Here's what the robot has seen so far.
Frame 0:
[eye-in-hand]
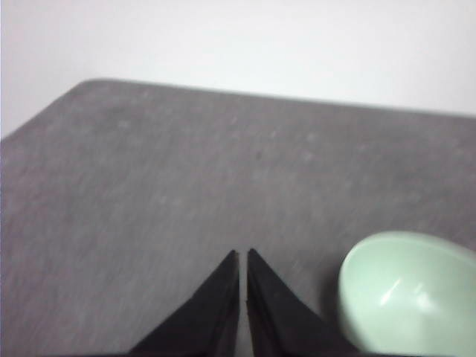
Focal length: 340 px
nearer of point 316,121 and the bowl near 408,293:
bowl near 408,293
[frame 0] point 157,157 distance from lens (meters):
0.435
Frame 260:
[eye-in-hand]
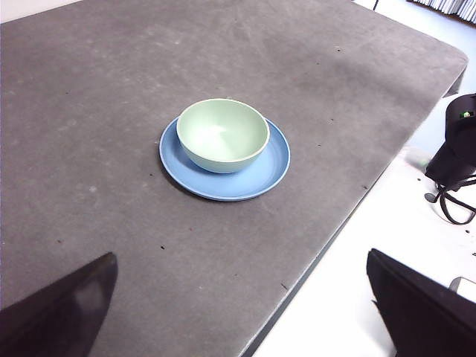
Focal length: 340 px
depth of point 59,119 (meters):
0.555
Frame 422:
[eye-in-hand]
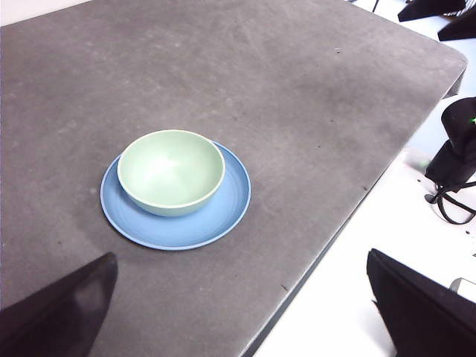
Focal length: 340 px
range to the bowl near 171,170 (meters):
0.505
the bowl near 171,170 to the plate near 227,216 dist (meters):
0.114
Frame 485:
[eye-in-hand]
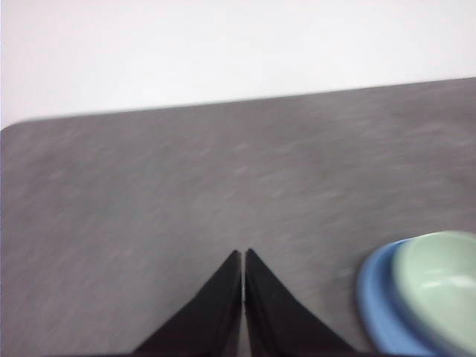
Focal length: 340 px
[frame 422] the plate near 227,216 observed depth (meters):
0.466
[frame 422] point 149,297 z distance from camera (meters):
0.389
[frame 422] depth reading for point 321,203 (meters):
0.506
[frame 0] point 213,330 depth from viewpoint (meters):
0.075
